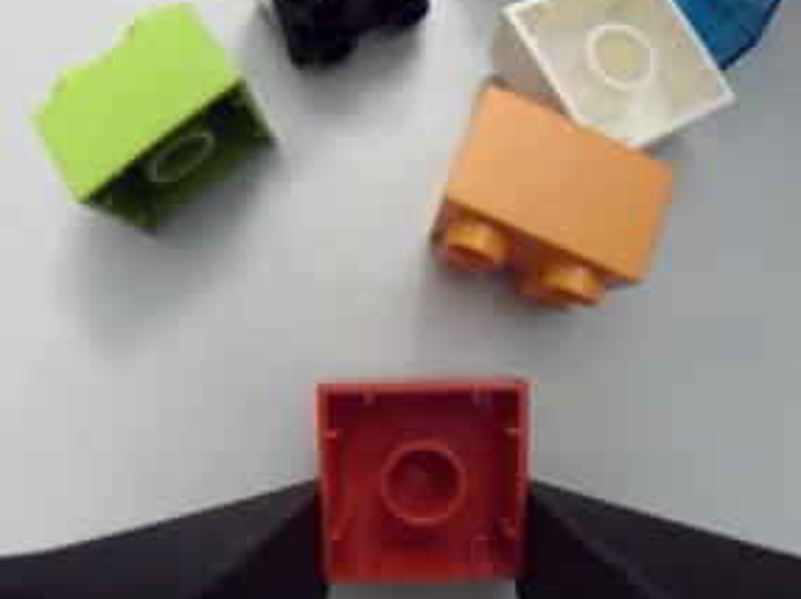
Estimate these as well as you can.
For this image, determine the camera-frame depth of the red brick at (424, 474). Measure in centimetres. 9.0 centimetres
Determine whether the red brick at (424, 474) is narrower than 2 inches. yes
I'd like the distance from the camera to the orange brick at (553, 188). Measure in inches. 3.4 inches
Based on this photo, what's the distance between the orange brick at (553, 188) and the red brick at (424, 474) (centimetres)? 4.5 centimetres
